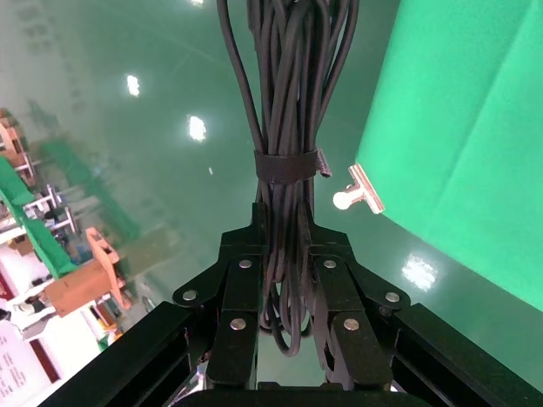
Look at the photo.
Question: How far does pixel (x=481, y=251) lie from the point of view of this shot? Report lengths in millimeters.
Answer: From the lens, pixel (x=481, y=251) is about 452 mm away.

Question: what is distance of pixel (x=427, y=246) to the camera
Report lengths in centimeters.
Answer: The camera is separated from pixel (x=427, y=246) by 50.0 cm.

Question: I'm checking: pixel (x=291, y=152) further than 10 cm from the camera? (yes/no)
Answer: yes

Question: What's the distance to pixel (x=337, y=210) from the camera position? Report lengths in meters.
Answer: The z-distance from the camera to pixel (x=337, y=210) is 0.582 m.

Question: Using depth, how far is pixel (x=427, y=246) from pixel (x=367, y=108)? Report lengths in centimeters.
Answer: A straight line from pixel (x=427, y=246) to pixel (x=367, y=108) would be 19.6 cm long.

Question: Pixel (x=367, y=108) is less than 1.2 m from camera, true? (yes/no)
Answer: yes

